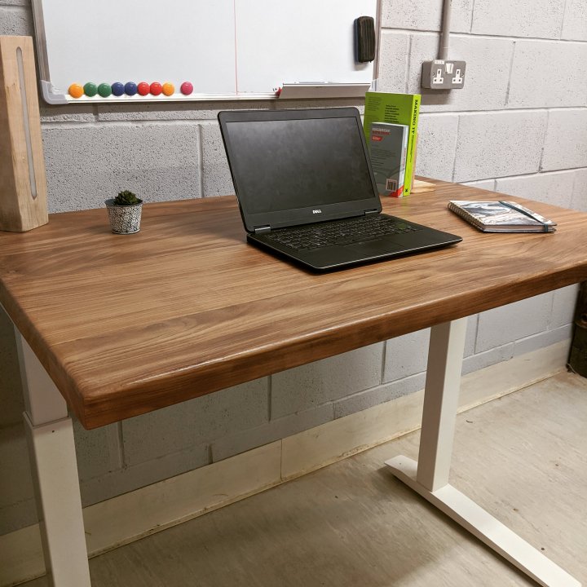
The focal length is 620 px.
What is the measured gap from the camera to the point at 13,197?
41.0 inches

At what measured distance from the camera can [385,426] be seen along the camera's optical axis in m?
2.06

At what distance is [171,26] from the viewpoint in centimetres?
131

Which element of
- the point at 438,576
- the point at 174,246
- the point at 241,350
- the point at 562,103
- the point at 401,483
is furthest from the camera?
the point at 562,103

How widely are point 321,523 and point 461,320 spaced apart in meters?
0.66

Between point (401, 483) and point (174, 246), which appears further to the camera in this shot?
point (401, 483)

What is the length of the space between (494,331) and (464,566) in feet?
3.18

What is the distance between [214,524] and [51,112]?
1.10 meters

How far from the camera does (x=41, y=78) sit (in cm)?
120

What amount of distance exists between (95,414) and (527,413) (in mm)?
1956

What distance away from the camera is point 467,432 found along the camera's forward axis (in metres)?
2.11

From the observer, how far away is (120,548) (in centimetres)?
159

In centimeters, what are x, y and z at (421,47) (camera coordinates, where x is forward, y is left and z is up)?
(175, -36, 69)

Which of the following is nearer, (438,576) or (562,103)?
(438,576)

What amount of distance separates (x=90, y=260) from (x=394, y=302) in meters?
0.47

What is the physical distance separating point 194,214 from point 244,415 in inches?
27.2

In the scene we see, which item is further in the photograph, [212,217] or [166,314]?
[212,217]

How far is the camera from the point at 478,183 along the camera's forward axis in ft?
6.70

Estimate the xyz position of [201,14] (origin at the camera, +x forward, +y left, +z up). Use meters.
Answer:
(1.34, 0.20, 0.60)

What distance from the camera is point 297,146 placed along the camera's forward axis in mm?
1166

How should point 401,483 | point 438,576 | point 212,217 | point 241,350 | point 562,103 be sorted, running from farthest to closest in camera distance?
point 562,103 → point 401,483 → point 438,576 → point 212,217 → point 241,350

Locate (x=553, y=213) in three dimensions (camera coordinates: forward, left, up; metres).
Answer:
(1.27, -0.53, 0.16)

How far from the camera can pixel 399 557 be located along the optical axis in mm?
1560
